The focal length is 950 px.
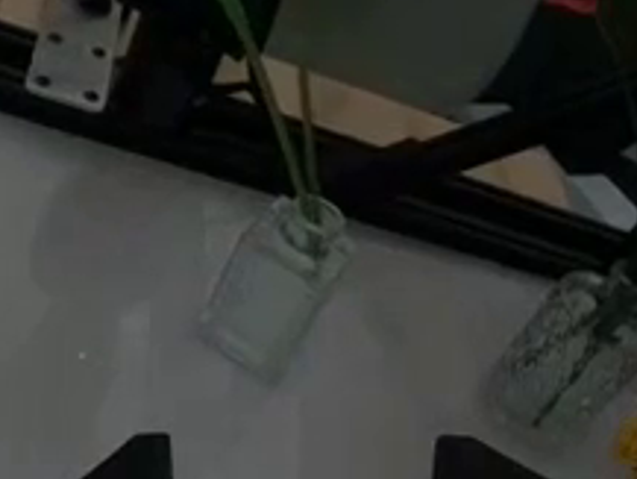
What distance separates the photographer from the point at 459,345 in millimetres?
605

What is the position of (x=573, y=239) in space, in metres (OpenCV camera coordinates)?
(0.184, 0.001, 0.714)

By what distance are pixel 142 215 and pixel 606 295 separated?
0.27 meters

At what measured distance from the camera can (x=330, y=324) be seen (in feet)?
1.86

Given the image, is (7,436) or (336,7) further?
(336,7)

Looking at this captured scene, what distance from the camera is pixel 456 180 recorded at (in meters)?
0.69

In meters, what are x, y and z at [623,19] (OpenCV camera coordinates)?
(0.139, -0.100, 0.460)

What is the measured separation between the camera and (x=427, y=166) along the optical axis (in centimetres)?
63.4

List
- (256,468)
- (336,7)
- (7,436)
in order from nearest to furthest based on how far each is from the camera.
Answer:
(7,436)
(256,468)
(336,7)

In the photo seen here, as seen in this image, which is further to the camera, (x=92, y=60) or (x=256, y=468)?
(x=92, y=60)

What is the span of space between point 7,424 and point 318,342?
196 mm

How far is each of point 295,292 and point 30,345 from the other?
13.6cm

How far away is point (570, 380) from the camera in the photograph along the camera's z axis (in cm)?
53.7

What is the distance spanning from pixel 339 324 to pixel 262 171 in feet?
0.39

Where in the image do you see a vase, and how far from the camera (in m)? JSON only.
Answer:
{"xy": [576, 348], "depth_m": 0.532}

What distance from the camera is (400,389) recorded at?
0.55 meters

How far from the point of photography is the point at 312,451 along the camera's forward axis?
485 mm

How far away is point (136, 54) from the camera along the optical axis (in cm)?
60.7
